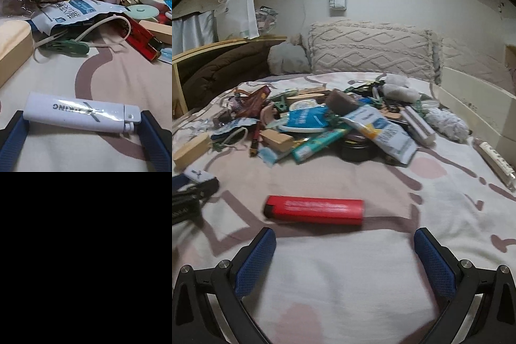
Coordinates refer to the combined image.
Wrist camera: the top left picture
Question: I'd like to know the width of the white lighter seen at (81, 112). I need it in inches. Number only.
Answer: 0.7

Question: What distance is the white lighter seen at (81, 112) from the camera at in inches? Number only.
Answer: 3.9

